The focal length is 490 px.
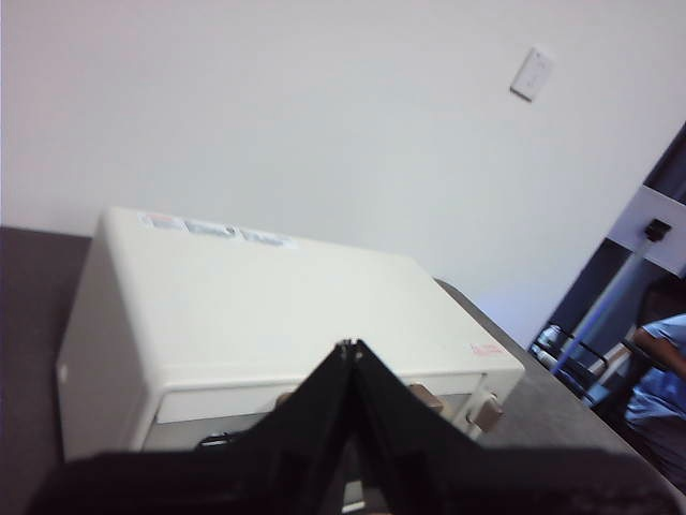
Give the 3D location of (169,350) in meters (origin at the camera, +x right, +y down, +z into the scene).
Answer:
(-0.104, 0.053, 0.280)

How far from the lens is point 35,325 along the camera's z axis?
534 millimetres

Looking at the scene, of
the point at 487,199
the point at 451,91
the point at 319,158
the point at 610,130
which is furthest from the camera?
the point at 610,130

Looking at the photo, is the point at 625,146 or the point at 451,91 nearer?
the point at 451,91

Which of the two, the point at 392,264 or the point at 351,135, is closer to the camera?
the point at 392,264

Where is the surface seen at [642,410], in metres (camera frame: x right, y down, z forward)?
(0.981, 0.513, 1.648)

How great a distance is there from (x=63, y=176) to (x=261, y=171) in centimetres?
27.4

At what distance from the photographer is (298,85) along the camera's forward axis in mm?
739

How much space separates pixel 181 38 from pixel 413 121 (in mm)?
416

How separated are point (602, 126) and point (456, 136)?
0.45 metres

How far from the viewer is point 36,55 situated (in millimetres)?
566

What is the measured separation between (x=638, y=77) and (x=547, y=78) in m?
0.30

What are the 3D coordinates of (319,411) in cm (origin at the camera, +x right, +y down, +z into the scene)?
(-0.6, 2.8, 9.1)

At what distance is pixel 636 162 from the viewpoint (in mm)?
1310

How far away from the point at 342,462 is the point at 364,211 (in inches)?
33.22

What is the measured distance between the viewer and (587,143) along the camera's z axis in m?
1.17

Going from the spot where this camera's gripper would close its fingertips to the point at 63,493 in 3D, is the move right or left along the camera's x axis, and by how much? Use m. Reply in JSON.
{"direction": "left", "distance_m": 0.032}

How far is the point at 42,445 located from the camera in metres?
0.42

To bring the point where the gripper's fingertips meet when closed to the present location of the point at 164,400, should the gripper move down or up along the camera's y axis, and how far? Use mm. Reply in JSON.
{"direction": "down", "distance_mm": 47}

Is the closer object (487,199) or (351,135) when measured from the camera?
(351,135)

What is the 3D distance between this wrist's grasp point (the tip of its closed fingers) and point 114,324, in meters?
0.26

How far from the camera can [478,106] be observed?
0.94m

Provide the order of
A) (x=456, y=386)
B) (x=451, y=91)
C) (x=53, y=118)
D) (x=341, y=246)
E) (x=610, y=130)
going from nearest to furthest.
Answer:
(x=456, y=386), (x=341, y=246), (x=53, y=118), (x=451, y=91), (x=610, y=130)

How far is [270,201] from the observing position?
2.714 feet

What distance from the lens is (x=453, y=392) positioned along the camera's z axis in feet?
1.42

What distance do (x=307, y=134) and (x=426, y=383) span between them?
0.51 metres

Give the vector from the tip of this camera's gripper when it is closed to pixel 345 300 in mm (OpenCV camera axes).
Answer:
(-6, 8, 306)
